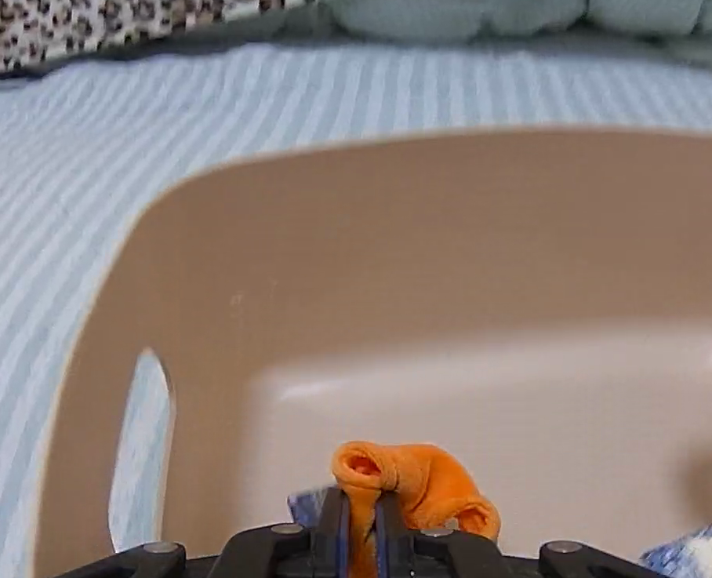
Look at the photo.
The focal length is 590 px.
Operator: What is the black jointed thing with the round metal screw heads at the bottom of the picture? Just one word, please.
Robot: Gripper
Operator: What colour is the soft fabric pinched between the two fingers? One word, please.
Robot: Orange
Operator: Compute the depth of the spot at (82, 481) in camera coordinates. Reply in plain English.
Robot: That's 126 millimetres.
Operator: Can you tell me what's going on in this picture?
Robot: A black gripper is holding a bunched-up piece of soft orange fabric inside a tan plastic container with a cut-out handle. Some blue-and-white fabric is also partly visible in the container. It rests on a pale blue and white striped cloth, with leopard-print and grey-green fabric behind it.
